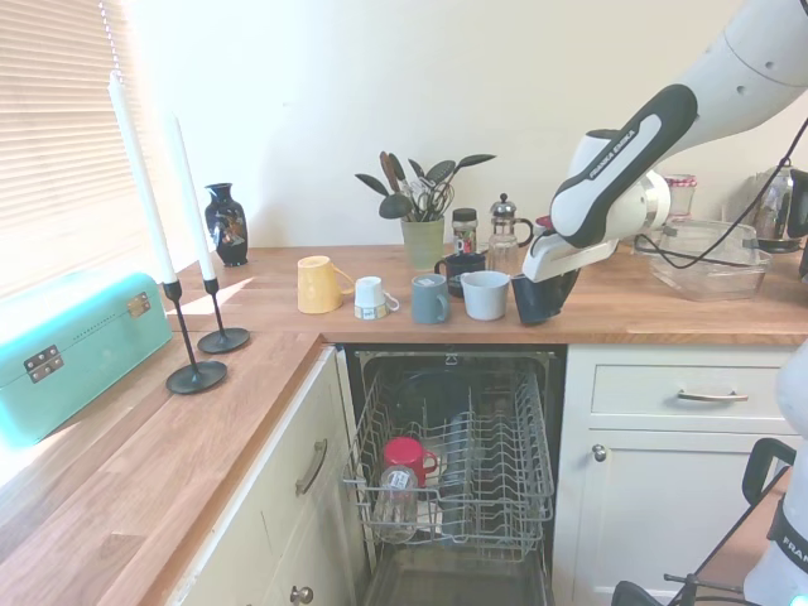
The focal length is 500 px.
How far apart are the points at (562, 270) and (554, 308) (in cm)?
10.5
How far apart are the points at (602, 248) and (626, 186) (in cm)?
30.5
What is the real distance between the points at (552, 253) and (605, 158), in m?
0.233
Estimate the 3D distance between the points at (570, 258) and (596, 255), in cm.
7.2
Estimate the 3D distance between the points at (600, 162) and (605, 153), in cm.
1.3
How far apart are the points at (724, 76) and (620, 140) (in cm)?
12.2
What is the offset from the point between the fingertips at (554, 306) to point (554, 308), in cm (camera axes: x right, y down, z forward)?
-0.5, 0.5, -1.6
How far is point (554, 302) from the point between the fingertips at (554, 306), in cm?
2.8
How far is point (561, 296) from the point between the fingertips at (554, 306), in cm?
3.7
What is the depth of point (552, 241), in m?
0.858
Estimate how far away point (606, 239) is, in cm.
72.1
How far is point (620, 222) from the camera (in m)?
0.705
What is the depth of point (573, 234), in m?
0.711
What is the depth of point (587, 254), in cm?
91.3
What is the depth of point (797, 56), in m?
0.484
